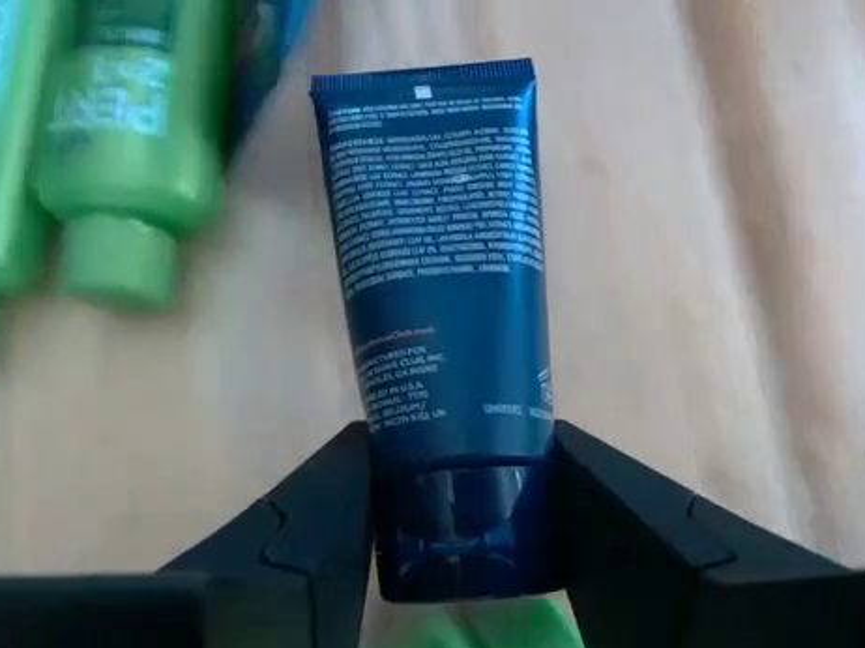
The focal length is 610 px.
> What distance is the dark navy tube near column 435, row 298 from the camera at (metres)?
Approx. 0.09 metres.
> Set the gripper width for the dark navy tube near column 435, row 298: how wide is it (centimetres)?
Approx. 3 centimetres.
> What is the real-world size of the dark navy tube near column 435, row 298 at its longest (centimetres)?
Approx. 9 centimetres.
